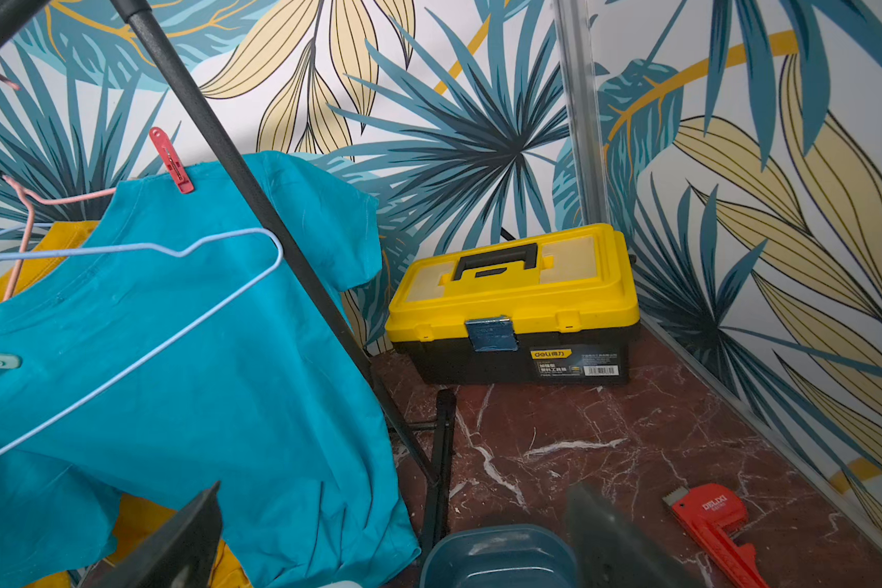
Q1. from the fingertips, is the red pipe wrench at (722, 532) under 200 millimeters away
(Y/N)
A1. N.

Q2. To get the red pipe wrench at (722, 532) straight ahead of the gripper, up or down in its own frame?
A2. Down.

